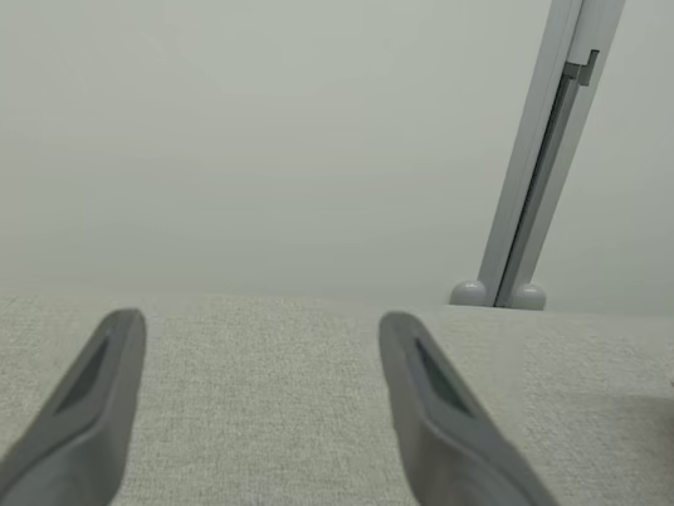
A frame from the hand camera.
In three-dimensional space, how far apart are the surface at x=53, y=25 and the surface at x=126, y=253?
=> 248 mm or so.
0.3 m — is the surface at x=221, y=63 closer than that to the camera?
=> no
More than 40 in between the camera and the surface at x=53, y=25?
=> no
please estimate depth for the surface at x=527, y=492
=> The surface at x=527, y=492 sits about 72 mm away.
